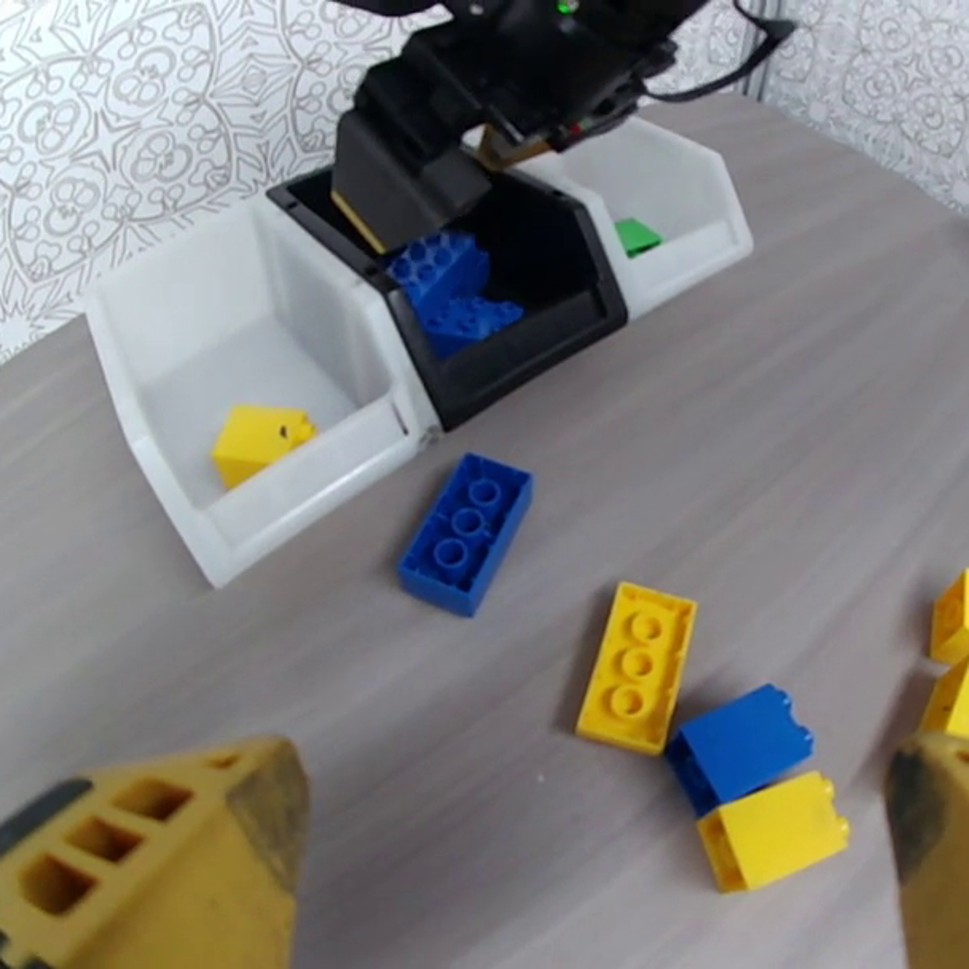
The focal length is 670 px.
For this frame, decide whether the end effector is aligned with the black bin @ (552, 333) to within 3 centimetres.
=> Yes.
hand lined up w/ the long blue brick @ (464, 533) to within 4.6 centimetres?
=> No.
Is the long yellow brick @ (639, 665) located at the right of the gripper, in this picture?
=> Yes.
How far is the black bin beyond where the jaws currently end, along the gripper axis in centimetres? Number only.
=> 25.5
What's the depth to the long yellow brick @ (639, 665) in centimetres? Number only.
=> 24.7
How much distance separates the camera from the long blue brick @ (464, 533) in centimetres? Number only.
=> 27.4
